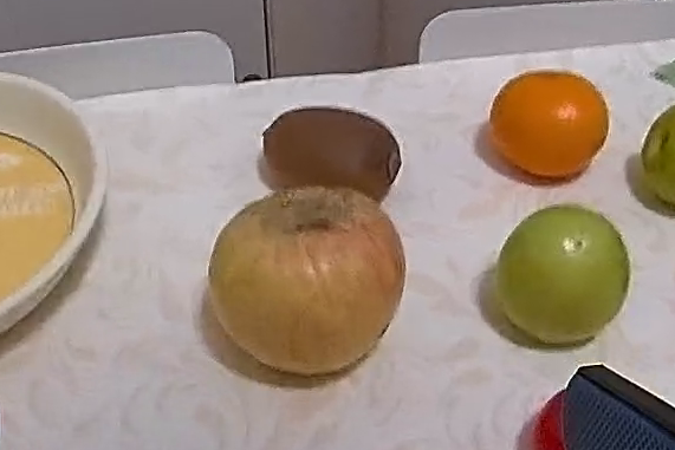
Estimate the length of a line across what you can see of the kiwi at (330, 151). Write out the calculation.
Actual size ≈ 6.6 cm
Edge pixels: (261, 142), (400, 160)
Size in the image = sqrt((400 - 261)^2 + (160 - 142)^2) = 140 px
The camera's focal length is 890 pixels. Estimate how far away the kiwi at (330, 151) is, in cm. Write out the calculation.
Distance from the camera = focal length * actual size / size in the image = 890 * 6.6 / 140 = 42.0 cm
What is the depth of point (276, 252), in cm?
30.9
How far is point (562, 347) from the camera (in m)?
0.343
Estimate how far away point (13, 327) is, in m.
0.364
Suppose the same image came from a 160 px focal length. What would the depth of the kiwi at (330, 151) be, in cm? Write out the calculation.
Distance from the camera = focal length * actual size / size in the image = 160 * 6.6 / 140 = 7.5 cm
